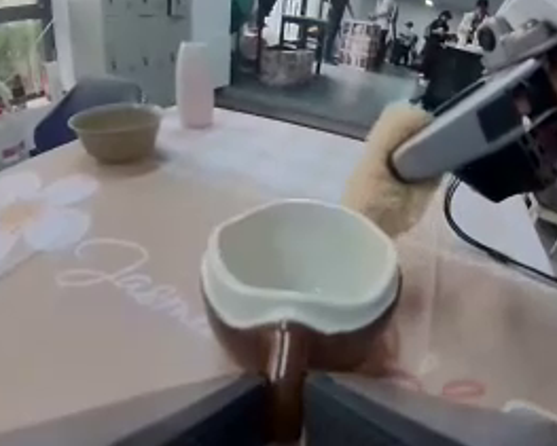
How far is the surface at <310, 413> from where the picture was taken?
0.097 meters
How far is the surface at <98, 366> from where the picture was taken?
0.157 meters
How far is the surface at <147, 385> from where the picture was taken?
0.153 meters
How far is the surface at <267, 32> from where the picture was taken?
3.516 meters
